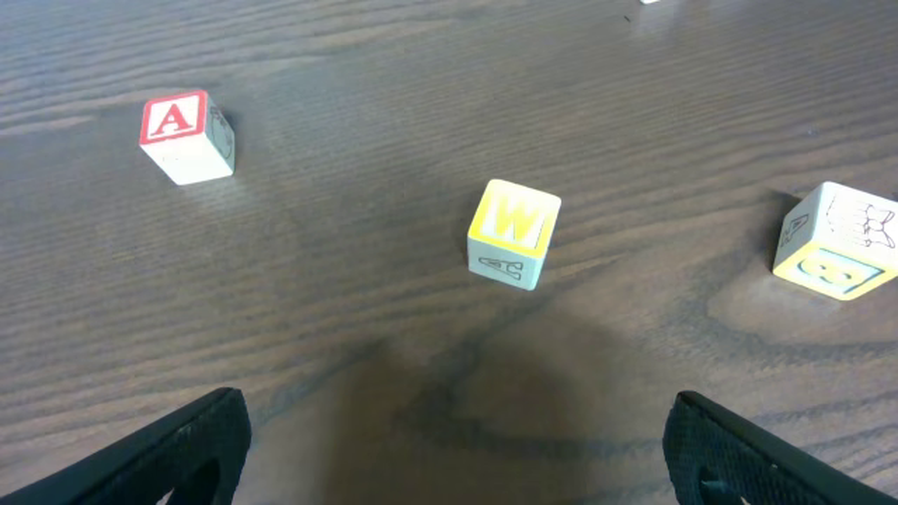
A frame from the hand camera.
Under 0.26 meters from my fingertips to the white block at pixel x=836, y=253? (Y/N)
Y
